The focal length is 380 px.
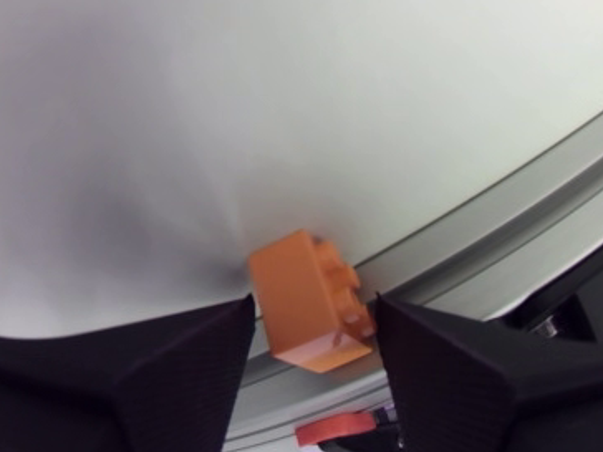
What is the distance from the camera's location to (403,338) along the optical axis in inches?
3.34

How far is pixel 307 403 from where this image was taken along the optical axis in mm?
118

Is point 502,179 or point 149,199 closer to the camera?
point 149,199

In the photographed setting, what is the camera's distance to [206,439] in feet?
0.249

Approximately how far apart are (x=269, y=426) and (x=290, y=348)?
6.4cm

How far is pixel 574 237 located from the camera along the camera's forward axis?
91 mm

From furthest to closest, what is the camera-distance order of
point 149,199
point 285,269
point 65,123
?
point 285,269, point 149,199, point 65,123

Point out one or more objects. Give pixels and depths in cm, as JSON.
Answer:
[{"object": "orange plastic duplo brick", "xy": [305, 283], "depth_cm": 9.9}]

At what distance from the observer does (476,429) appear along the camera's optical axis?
0.051 m

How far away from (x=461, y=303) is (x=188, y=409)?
0.081 metres

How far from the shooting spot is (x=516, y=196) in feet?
0.351

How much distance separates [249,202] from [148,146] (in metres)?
0.030

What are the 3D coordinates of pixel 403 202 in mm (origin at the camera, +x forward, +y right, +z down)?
(109, 30, -7)

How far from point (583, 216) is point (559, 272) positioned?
0.020m

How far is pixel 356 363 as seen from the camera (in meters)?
0.114

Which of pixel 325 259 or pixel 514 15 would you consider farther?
pixel 325 259

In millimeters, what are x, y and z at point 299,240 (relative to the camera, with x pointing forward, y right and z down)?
(104, -1, 4)

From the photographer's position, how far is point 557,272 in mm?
91
